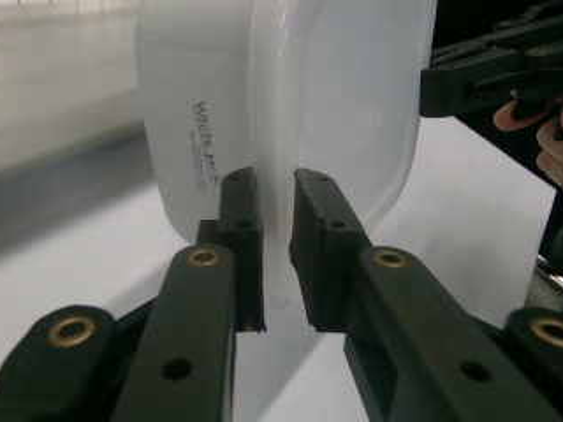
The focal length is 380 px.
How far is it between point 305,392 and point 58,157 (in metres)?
0.201

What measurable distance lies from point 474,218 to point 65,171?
36.6cm

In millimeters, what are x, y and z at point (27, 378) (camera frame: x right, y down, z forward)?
(-33, 22, 47)

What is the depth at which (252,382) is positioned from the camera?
20.2 centimetres

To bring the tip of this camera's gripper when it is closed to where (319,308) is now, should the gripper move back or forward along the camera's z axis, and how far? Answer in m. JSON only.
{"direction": "back", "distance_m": 0.022}

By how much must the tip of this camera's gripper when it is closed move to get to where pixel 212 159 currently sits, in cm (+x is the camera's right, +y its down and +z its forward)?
(-2.9, -2.3, 4.2)

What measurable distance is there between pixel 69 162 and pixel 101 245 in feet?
0.214

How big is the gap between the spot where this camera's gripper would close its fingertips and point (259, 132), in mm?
27

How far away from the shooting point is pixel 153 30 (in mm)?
140

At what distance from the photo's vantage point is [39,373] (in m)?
0.048

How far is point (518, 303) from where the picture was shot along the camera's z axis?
0.343m

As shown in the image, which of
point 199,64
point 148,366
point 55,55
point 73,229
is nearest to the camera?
point 148,366

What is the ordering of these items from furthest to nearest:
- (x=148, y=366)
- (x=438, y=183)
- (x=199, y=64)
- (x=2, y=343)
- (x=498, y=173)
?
(x=498, y=173)
(x=438, y=183)
(x=2, y=343)
(x=199, y=64)
(x=148, y=366)

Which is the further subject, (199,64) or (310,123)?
(310,123)

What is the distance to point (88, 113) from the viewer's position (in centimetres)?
24.9

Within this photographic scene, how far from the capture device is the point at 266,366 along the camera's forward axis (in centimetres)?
21.1

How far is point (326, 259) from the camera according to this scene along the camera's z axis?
0.279 ft

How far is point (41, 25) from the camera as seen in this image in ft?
0.923

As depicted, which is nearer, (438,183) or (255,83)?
(255,83)

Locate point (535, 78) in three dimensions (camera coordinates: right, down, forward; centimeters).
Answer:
(11.1, -5.8, 17.6)

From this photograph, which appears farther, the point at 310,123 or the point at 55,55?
the point at 55,55

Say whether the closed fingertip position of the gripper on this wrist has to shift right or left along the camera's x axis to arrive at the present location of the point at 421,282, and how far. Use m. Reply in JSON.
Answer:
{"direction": "right", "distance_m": 0.025}

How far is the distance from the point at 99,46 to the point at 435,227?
32.7 centimetres

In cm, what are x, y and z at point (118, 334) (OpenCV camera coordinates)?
(-2.6, 2.0, 6.0)

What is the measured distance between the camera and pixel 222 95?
5.27 inches

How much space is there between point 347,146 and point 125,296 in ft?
0.457

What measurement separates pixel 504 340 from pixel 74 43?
0.334 meters
